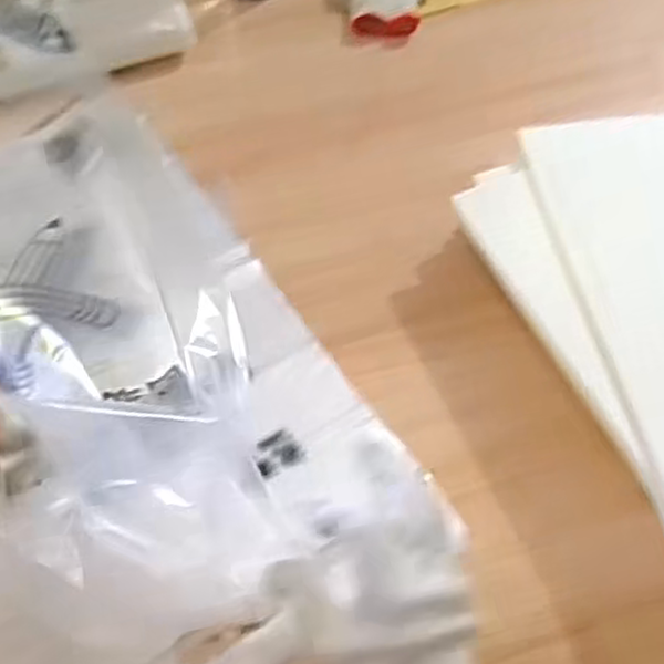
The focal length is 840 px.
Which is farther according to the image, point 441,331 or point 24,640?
point 441,331

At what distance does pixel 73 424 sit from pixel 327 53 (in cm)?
49.3

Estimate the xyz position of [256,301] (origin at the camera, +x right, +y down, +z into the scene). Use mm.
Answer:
(-58, -23, 644)

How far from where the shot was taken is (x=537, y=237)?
63.6 centimetres

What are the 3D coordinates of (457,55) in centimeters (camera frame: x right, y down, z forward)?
(12.8, -28.2, 86.2)

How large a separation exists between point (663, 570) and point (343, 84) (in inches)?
21.20

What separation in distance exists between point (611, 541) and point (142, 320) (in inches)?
14.04

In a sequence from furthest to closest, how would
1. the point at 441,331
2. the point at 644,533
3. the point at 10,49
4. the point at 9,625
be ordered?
the point at 10,49
the point at 441,331
the point at 644,533
the point at 9,625

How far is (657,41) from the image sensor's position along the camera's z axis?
2.970 feet

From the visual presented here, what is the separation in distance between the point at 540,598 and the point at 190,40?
59.0 centimetres

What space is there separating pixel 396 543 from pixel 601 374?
22.6cm

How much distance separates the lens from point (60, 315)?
579 millimetres

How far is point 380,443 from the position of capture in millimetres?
444

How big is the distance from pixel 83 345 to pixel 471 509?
11.38 inches

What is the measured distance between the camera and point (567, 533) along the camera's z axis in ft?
1.850

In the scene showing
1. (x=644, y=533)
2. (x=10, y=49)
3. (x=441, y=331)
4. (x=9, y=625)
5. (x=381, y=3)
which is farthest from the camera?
(x=381, y=3)

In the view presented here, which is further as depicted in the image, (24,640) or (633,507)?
(633,507)

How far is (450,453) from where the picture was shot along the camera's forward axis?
23.19 inches

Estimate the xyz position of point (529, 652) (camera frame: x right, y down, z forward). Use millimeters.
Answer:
(124, 201, 524)

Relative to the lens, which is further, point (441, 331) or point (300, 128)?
point (300, 128)

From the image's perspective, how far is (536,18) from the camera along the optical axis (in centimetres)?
90.1

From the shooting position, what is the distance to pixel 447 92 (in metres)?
0.847

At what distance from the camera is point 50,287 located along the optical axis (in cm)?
59.2
